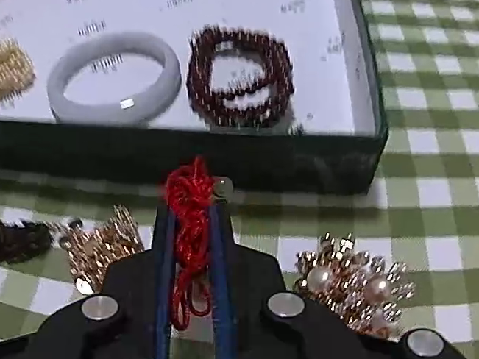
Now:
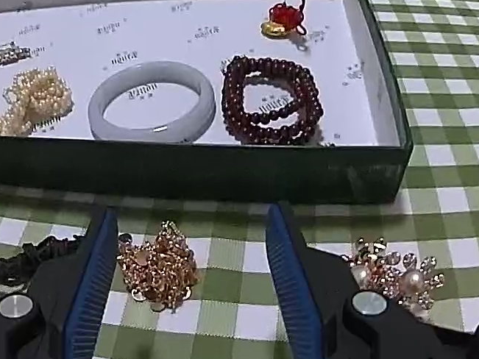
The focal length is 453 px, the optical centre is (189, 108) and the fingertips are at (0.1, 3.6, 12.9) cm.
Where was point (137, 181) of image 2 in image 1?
[93, 162]
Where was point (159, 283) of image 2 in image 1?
[105, 274]
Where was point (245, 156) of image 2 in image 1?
[204, 139]
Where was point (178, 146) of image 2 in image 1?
[136, 127]
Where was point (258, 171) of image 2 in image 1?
[219, 156]
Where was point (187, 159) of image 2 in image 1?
[144, 141]
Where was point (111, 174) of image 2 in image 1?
[66, 155]
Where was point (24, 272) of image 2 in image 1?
out of view
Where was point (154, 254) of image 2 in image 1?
[100, 243]
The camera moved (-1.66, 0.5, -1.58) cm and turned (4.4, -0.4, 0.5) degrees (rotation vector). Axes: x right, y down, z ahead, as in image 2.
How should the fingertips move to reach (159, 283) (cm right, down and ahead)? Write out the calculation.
Match in image 1: (105, 274)
Lens distortion: large, but it mostly cancels out here
Without the rotation = (105, 274) rotated by (-4.4, 0.4, -0.5) degrees = (107, 315)
Disparity in x = 107 − 159 = -52 px
Pixels from centre = 107 − 189 = -82 px
Depth = (focal length × move right − pixels from centre × move ahead) / disparity = (453 × (-1.66) − (-82) × (-1.58)) / (-52) = (-751.98 − 129.56) / (-52) = -881.54 / (-52) = 17.0 cm
Right of the camera ≈ -1.2 cm
Down from the camera ≈ 6.9 cm
From the fingertips = (right, down, depth) − fingertips = (-1.2, 6.9, 17.0) − (0.1, 3.6, 12.9) = (-1.3, 3.3, 4.1) cm
Is that point where the fingertips would close? no
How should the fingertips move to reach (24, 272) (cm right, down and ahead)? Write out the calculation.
Match in image 1: out of view, so can't triangulate
Depth by eye ≈ 17.0 cm
Right of the camera ≈ -6.8 cm
Down from the camera ≈ 6.8 cm
From the fingertips = (right, down, depth) − fingertips = (-6.8, 6.8, 17.0) − (0.1, 3.6, 12.9) = (-6.9, 3.2, 4.1) cm
Is that point where the fingertips would close? no
